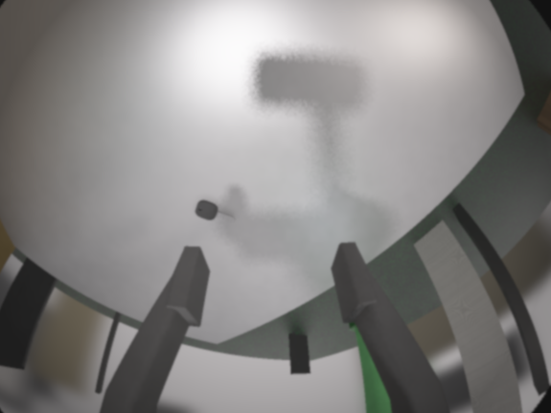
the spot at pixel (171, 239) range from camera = 223 mm
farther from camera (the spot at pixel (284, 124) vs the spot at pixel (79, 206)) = the spot at pixel (79, 206)
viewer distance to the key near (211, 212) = 194 mm
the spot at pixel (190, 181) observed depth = 175 mm
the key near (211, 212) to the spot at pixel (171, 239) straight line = 75 mm
